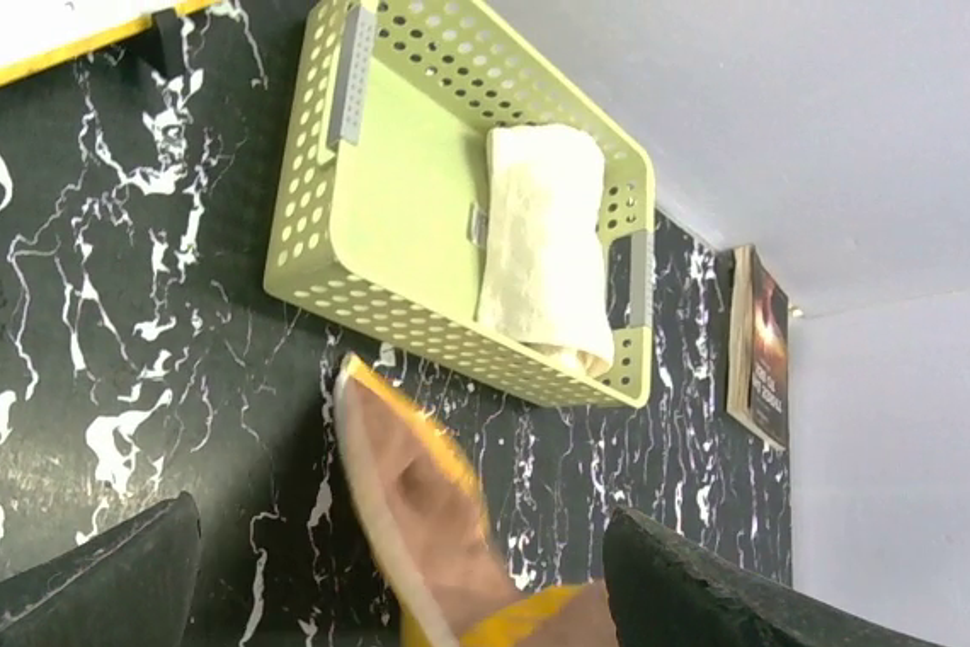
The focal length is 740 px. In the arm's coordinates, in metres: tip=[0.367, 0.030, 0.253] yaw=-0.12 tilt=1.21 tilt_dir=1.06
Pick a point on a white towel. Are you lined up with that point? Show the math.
White towel: at (547, 288)
Spot straight below the gripper: (18, 524)
Error right in the image ≈ 0.310 m
Error up in the image ≈ 0.165 m
Image right, in the arm's axes = (cos(yaw), sin(yaw)) = (cos(-0.12), sin(-0.12)) = (0.993, -0.120)
Image up, in the arm's axes = (-sin(yaw), cos(yaw)) = (0.120, 0.993)
Move = error right · image right + error up · image up = 0.310 · (0.993, -0.120) + 0.165 · (0.120, 0.993) = (0.328, 0.127) m
New position = tip + move = (0.367, 0.030) + (0.328, 0.127) = (0.695, 0.157) m
Length of the move = √(0.328² + 0.127²) = 0.352 m
Lined up (within 0.02 m)? 0.352 ≥ 0.02, so no
